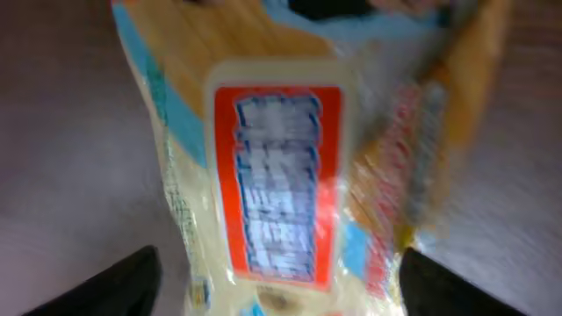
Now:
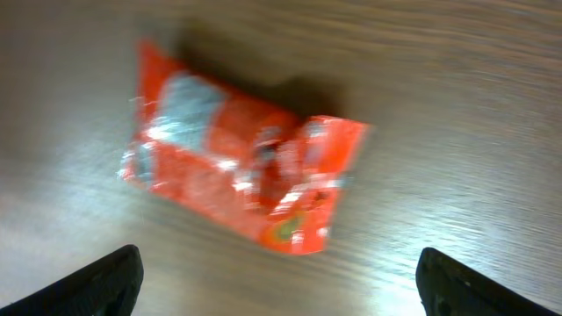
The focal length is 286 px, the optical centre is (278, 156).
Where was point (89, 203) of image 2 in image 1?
out of view
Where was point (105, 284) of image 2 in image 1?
on the gripper
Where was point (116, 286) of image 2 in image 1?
on the gripper
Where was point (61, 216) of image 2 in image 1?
out of view
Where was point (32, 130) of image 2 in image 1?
out of view
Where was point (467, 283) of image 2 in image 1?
on the gripper
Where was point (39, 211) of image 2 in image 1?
out of view
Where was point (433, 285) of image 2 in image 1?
on the gripper
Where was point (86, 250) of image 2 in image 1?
out of view
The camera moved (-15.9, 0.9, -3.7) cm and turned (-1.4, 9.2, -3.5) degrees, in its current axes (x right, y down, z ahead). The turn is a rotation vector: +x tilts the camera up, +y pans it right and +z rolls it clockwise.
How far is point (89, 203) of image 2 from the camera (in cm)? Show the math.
In image 1: out of view, so can't triangulate
Depth by eye: about 25.4 cm
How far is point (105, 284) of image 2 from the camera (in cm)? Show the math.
In image 1: it moves with the camera, so can't triangulate
Depth by eye: about 7.5 cm
